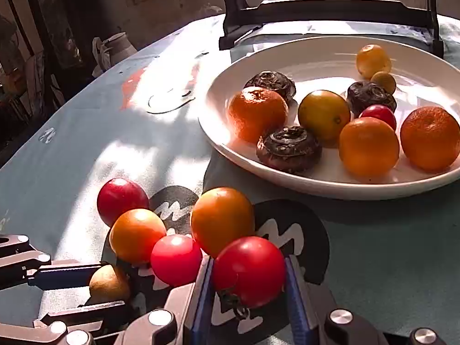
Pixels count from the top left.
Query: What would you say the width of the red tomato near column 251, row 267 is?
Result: Approximately 1.2 in
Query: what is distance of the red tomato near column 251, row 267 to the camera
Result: Approximately 4.2 in
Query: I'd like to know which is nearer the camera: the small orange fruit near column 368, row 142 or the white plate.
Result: The small orange fruit
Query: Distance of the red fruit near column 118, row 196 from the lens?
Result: Approximately 7.2 in
